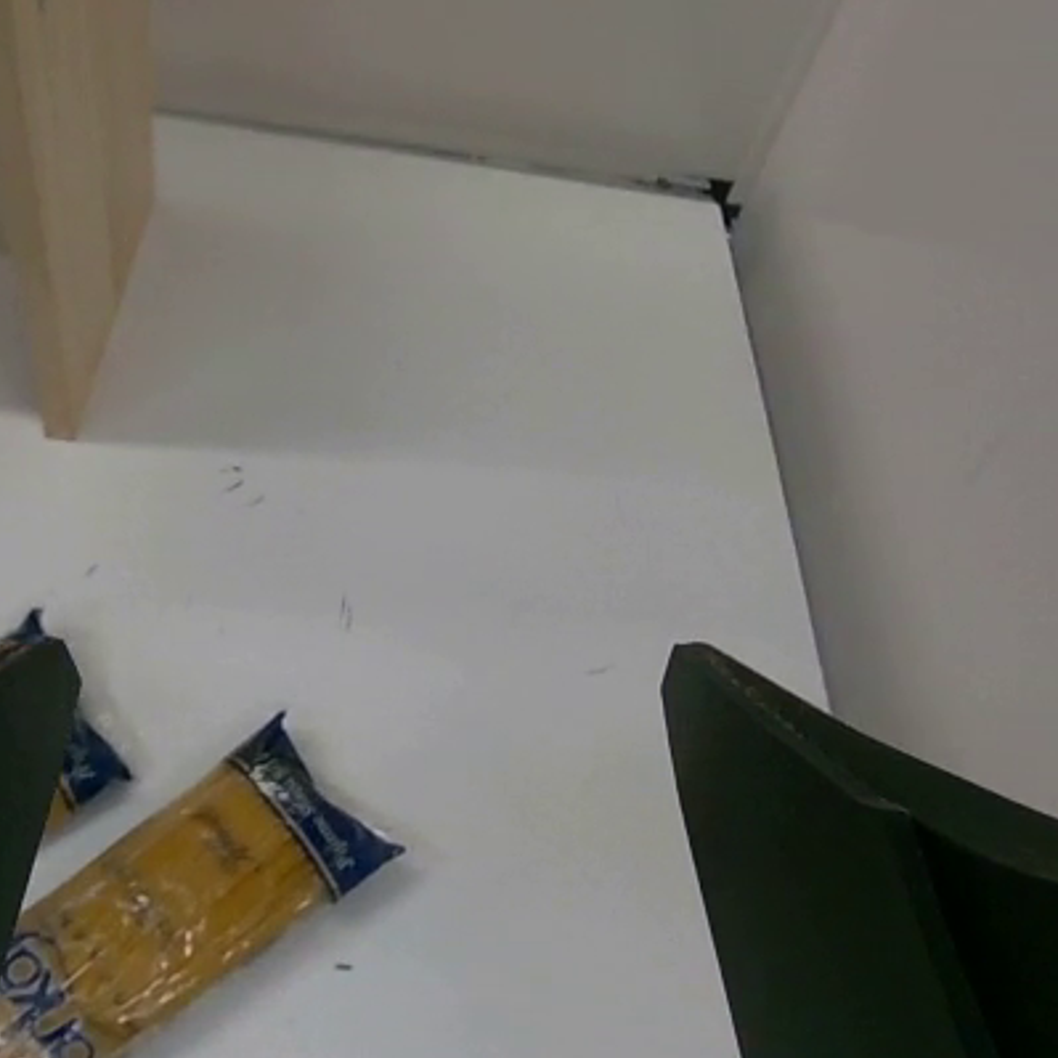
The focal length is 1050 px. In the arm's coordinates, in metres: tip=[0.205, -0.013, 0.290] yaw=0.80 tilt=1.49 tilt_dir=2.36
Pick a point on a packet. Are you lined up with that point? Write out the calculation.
Packet: at (213, 876)
Where the gripper would land if it went straight down: (288, 1031)
Error right in the image ~ -0.032 m
Error up in the image ~ 0.046 m
Image right, in the arm's axes = (cos(yaw), sin(yaw)) = (cos(0.80), sin(0.80)) = (0.697, 0.717)
Image up, in the arm's axes = (-sin(yaw), cos(yaw)) = (-0.717, 0.697)
Move = error right * image right + error up * image up = -0.032 * (0.697, 0.717) + 0.046 * (-0.717, 0.697) = (-0.055, 0.009) m
New position = tip + move = (0.205, -0.013) + (-0.055, 0.009) = (0.150, -0.004) m
Length of the move = sqrt((-0.055)**2 + 0.009**2) = 0.056 m
Lined up (within 0.02 m)? 0.056 >= 0.02, so no
